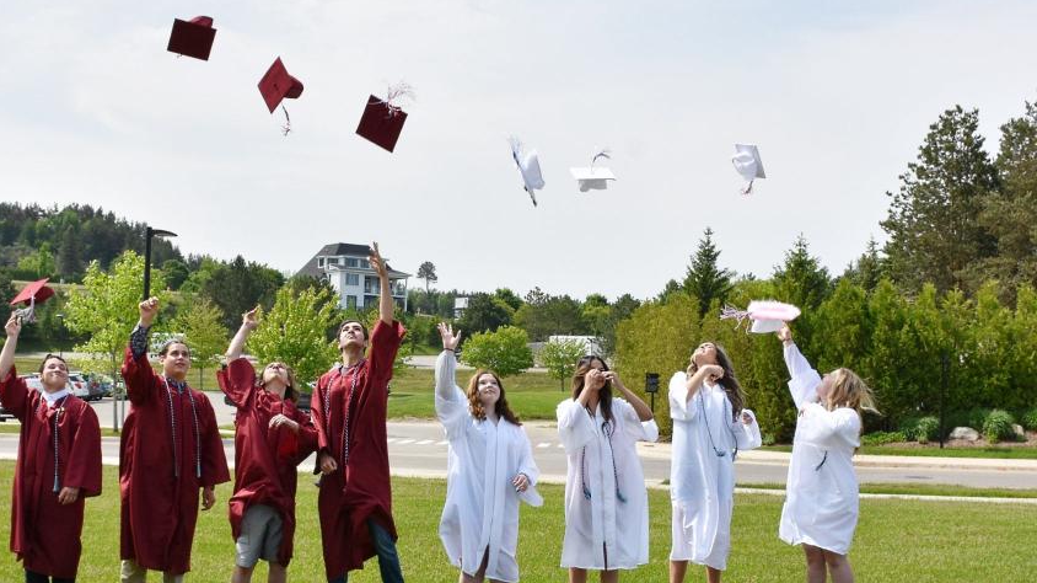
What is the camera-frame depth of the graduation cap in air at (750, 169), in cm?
786.3
